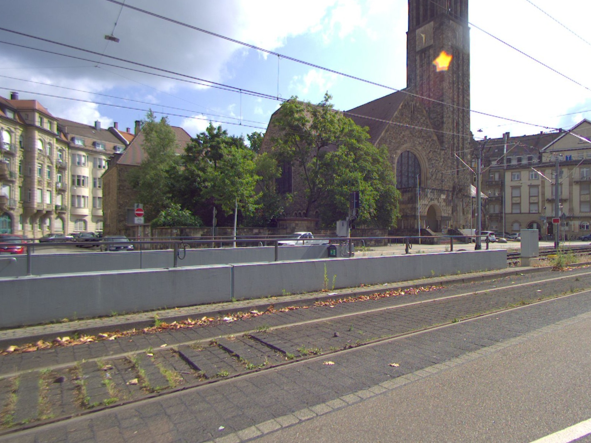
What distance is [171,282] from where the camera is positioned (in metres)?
6.52

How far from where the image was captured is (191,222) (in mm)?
32737

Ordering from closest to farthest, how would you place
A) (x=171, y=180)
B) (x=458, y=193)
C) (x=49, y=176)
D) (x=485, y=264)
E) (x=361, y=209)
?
(x=485, y=264)
(x=361, y=209)
(x=171, y=180)
(x=458, y=193)
(x=49, y=176)

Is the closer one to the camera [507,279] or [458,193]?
[507,279]

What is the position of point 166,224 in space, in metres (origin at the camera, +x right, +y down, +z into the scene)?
(-9.32, 0.19, 28.55)

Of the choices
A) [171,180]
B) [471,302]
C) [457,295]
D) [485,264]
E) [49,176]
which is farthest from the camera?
[49,176]

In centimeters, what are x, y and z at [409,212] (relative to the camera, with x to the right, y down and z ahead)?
(1428, -108, 4622)

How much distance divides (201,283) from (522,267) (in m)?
10.7

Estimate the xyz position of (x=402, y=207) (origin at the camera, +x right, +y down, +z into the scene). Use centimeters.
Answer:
(1368, -174, 4729)

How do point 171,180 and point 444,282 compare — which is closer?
point 444,282

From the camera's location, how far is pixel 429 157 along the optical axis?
53227 mm

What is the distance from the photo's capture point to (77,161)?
71.2 meters

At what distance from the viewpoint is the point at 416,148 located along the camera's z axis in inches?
2046

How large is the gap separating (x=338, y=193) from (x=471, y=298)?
24046mm

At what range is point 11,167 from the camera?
57131 mm

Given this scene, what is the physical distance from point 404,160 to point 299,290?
4696 centimetres

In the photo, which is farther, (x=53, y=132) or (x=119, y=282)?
(x=53, y=132)

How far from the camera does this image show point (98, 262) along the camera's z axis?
13.1 metres

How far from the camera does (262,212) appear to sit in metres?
33.4

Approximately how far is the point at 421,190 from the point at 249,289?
141ft

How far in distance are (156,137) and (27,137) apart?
88.0 ft

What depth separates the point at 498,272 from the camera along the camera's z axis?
445 inches

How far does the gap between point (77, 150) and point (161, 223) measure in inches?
1932
